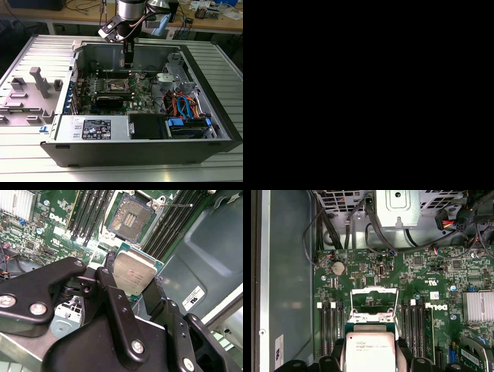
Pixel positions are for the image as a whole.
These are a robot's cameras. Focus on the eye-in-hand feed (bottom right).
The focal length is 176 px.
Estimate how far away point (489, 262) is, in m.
0.262
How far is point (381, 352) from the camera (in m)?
0.147
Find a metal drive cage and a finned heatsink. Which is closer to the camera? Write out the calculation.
Metal drive cage: pixel (396, 195), depth ≈ 19.4 cm
Finned heatsink: pixel (478, 312), depth ≈ 24.9 cm
Compare the depths: 19.4 < 24.9
Closer: metal drive cage
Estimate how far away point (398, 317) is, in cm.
26.4
